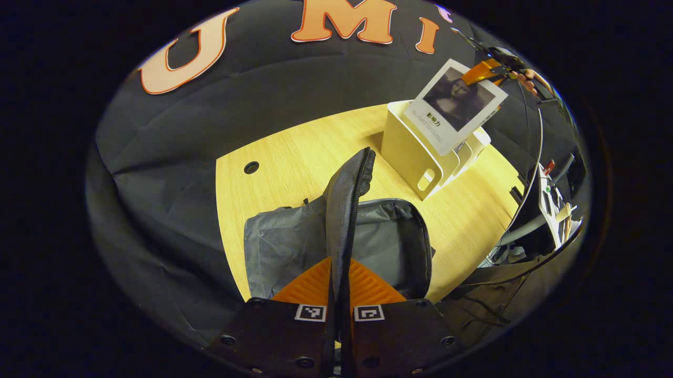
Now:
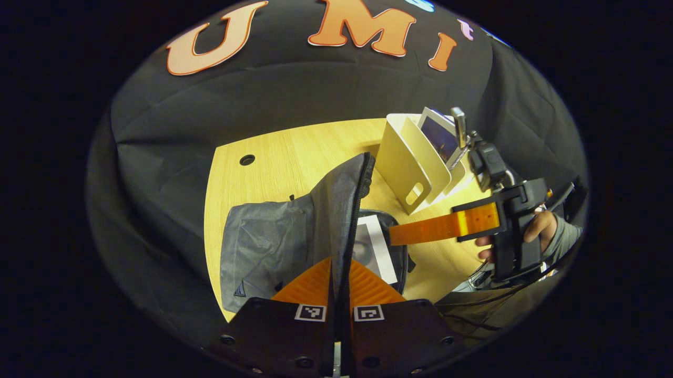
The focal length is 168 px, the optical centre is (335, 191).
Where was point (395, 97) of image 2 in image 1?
[388, 83]
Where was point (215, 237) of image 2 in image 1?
[236, 250]
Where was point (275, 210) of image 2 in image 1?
[291, 216]
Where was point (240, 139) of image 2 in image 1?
[239, 147]
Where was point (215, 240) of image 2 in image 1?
[237, 254]
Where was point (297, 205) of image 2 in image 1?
[312, 209]
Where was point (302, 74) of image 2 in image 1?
[290, 72]
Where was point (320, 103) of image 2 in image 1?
[314, 98]
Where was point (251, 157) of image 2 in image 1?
[255, 164]
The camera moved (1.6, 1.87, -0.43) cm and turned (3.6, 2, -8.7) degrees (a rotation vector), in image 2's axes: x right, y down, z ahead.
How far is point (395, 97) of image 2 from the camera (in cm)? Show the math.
In image 1: (388, 83)
Lens distortion: too large to triangulate
Depth by eye: about 61.1 cm
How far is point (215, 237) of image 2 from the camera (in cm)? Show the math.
In image 1: (236, 250)
Lens distortion: too large to triangulate
Depth by eye: about 33.1 cm
